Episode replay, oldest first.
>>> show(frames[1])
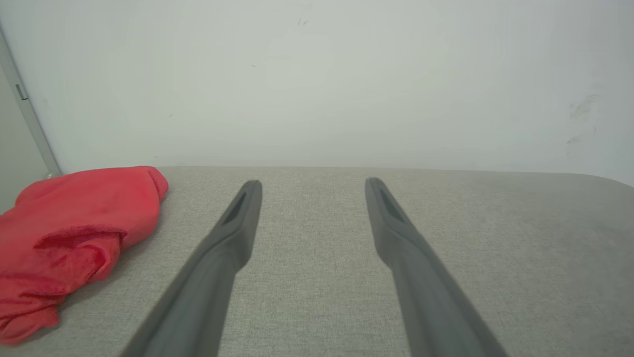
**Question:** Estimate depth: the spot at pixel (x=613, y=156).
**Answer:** 697 millimetres.

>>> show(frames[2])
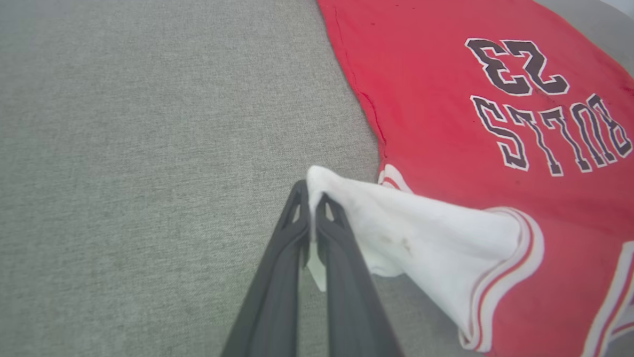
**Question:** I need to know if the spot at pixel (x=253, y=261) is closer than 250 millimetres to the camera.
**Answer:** Yes.

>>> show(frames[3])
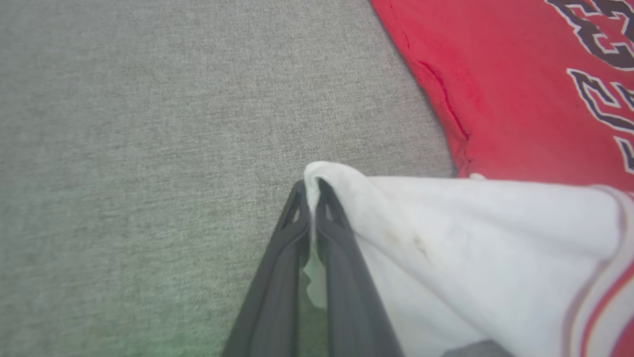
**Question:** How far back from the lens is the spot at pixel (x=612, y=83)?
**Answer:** 141 millimetres.

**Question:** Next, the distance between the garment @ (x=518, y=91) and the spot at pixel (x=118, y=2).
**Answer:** 238 millimetres.

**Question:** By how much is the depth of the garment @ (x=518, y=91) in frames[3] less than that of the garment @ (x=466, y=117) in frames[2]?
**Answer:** 70 millimetres.

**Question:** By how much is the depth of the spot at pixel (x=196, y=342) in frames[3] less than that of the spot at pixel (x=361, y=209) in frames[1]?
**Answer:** 275 millimetres.

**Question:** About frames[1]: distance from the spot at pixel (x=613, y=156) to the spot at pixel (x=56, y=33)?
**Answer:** 1486 millimetres.

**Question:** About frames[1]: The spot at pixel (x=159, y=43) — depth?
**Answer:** 557 millimetres.

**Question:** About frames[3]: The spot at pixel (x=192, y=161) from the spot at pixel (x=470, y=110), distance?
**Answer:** 132 millimetres.

